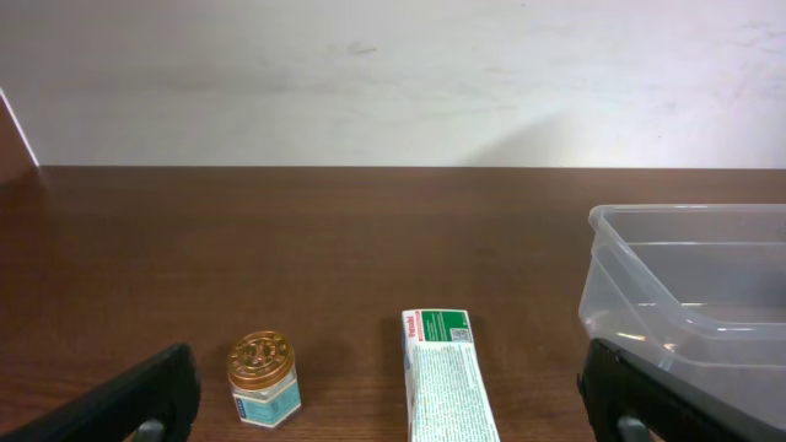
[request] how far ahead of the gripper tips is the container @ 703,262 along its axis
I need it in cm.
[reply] 21.0 cm.
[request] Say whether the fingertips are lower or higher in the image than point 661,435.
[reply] Higher.
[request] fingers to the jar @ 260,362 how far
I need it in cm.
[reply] 17.4 cm.
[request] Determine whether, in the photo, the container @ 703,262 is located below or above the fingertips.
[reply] Above.
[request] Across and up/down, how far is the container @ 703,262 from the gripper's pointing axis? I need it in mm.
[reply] 258 mm to the right and 102 mm down.
